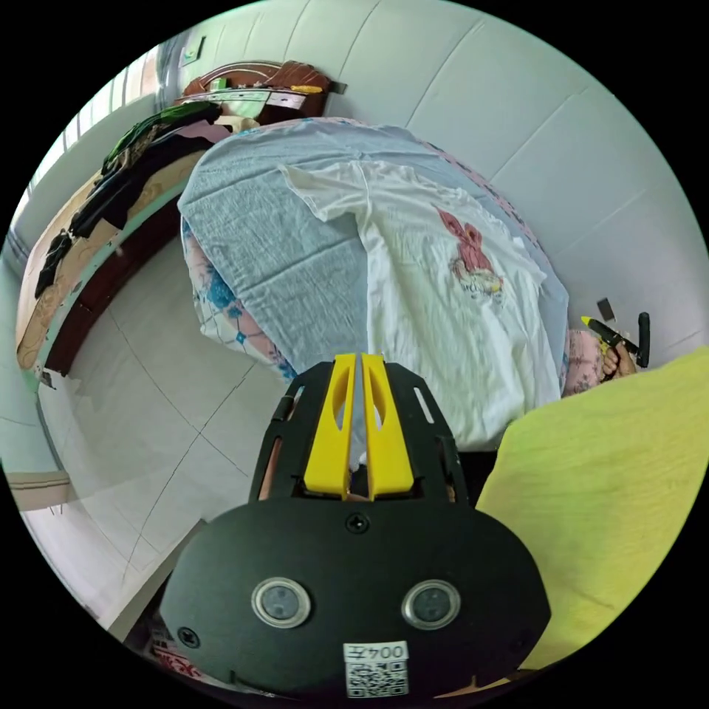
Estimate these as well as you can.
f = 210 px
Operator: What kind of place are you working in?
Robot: I'm in a room with pale walls and a light tiled floor, which looks like a bedroom.
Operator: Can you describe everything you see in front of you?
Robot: A white T-shirt with a pinkish-red print is laid out on a light blue cloth, with patterned fabric showing underneath. Dark and green clothes are piled on a long piece of furniture to the left, and a carved brown wooden piece stands at the back. On the right, a hand holds a black and yellow tool near a large piece of yellow fabric.
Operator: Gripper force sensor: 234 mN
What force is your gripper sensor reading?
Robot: 234 mN.
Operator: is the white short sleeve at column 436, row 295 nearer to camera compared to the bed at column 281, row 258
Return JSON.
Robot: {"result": false}
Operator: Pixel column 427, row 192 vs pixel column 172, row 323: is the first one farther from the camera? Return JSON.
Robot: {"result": false}
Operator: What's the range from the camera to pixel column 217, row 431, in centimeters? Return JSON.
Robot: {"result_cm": 111.0}
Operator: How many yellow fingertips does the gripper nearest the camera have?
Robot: Two.
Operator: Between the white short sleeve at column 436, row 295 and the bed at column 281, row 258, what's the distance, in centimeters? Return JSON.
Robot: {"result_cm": 32.3}
